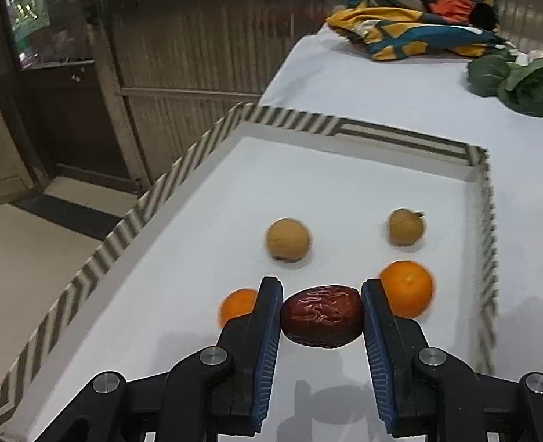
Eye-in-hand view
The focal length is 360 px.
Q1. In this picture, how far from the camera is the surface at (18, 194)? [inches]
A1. Approx. 64 inches.

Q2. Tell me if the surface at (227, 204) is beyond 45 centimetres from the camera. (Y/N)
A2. N.

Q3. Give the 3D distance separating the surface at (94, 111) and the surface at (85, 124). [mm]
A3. Approx. 114 millimetres.

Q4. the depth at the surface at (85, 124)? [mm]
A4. Approx. 1354 millimetres.

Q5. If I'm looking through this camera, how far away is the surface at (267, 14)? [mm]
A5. Approx. 703 millimetres.

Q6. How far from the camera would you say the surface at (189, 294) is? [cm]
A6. Approx. 22 centimetres.

